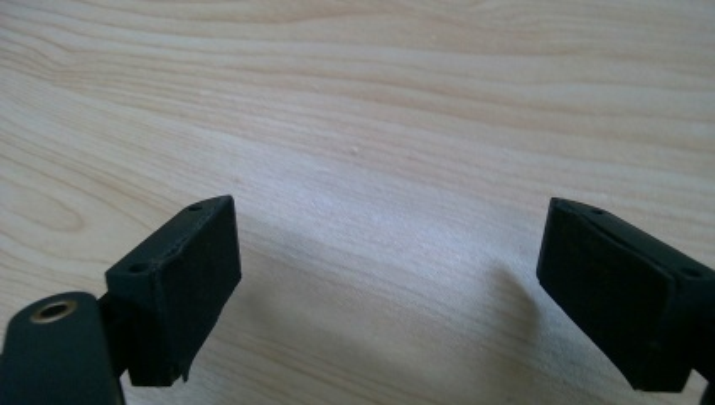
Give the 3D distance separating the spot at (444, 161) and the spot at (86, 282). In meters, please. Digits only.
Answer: 0.118
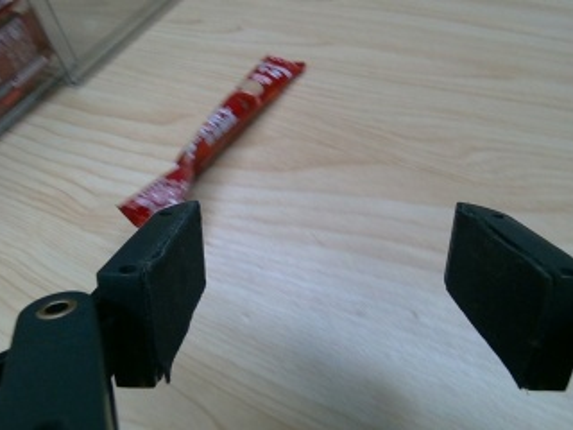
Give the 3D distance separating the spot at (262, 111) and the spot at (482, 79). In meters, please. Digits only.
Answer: 0.132
